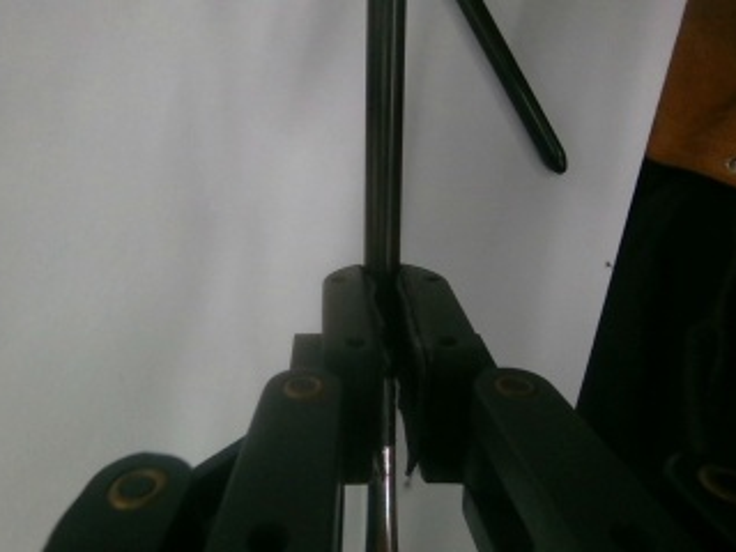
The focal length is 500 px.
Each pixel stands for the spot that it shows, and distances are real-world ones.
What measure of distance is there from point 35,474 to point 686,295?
26.7cm

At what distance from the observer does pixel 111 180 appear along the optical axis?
0.507 feet

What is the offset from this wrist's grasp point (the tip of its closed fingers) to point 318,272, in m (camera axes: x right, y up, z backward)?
(-0.018, 0.009, -0.052)

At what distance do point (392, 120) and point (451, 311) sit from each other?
34mm

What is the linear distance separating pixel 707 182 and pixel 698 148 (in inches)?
0.69

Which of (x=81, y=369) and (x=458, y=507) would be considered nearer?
(x=81, y=369)

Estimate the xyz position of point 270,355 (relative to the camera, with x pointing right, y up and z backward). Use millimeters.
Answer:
(-32, -26, -162)

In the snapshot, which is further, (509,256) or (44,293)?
(509,256)

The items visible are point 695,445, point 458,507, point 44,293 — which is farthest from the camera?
point 695,445

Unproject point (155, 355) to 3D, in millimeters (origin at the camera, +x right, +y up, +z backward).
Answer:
(-68, -25, -155)

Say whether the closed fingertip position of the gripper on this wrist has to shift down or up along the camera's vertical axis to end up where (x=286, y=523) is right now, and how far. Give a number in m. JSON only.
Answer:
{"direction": "down", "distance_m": 0.017}

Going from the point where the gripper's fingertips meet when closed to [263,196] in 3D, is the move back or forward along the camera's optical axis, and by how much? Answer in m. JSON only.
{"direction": "forward", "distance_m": 0.050}

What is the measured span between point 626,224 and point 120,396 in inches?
9.50

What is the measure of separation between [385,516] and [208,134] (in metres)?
0.13

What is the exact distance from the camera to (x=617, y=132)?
0.19 metres

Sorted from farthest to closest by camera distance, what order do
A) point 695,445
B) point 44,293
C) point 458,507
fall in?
point 695,445
point 458,507
point 44,293

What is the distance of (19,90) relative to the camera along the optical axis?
0.15 m

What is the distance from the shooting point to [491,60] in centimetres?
17.8

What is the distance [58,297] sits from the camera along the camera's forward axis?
0.492ft

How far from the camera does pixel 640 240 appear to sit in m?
0.26

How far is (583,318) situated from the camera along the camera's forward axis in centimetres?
18.2

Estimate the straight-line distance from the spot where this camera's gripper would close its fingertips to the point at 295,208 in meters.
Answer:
0.07

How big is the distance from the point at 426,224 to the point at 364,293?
0.281 feet

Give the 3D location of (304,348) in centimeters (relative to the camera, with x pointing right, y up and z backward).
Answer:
(-1.1, -1.2, -8.5)

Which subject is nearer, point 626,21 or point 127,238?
point 127,238

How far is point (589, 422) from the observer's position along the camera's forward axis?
28.1 cm

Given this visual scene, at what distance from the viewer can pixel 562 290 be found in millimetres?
181
